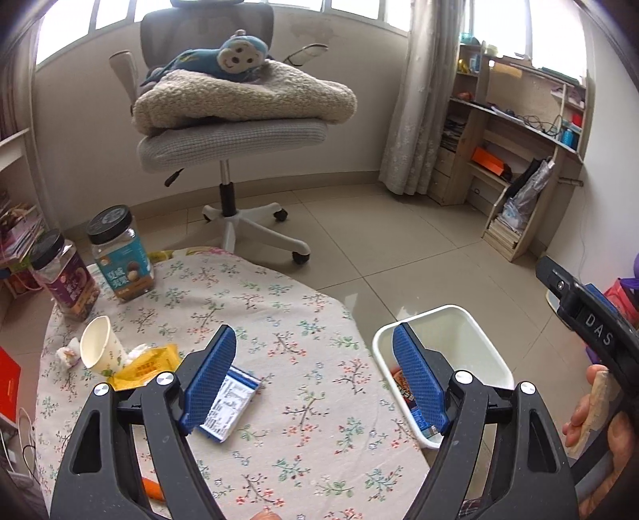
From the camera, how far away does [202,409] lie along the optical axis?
69 millimetres

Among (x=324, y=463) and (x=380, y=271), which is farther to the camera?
(x=380, y=271)

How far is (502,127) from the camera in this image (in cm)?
103.2

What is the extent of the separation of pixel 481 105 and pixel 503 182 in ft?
1.54

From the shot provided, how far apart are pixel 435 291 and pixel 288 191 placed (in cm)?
94.9

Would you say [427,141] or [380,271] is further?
[427,141]

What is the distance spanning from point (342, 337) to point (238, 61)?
0.59m

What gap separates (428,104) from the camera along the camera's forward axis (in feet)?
3.30

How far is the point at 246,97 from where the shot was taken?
39.9 centimetres

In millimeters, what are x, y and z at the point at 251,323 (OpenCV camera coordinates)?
(-99, 92, 372)

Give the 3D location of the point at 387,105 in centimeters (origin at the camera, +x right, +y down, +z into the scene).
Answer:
(45.0, -97.4, 123.5)

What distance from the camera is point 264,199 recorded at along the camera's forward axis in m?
1.26

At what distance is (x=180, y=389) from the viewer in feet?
0.22

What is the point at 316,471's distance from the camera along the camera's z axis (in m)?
0.21

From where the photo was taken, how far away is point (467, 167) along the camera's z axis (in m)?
1.29

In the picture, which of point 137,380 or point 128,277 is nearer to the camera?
point 137,380

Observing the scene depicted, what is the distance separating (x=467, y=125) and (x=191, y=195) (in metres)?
1.62

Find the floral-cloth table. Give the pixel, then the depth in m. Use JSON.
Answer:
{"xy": [320, 452], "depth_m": 0.231}
